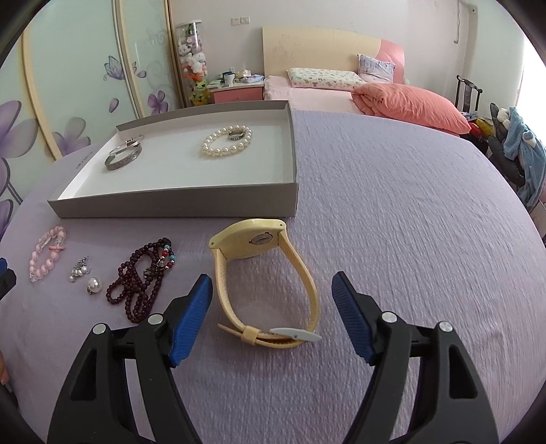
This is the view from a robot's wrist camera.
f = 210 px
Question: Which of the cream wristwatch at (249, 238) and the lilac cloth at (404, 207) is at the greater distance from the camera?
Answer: lilac cloth

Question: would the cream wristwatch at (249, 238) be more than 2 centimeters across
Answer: Yes.

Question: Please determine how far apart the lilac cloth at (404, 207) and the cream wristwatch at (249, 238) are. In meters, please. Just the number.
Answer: 0.154

